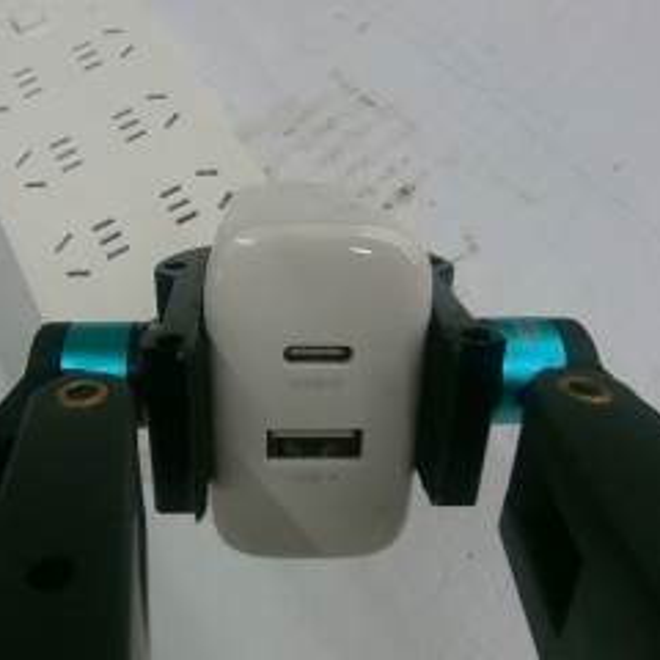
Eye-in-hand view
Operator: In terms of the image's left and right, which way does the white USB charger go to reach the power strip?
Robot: left
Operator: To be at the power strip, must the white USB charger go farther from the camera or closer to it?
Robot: farther
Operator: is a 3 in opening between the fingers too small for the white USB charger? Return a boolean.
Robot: false
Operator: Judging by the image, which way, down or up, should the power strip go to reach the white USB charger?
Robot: down
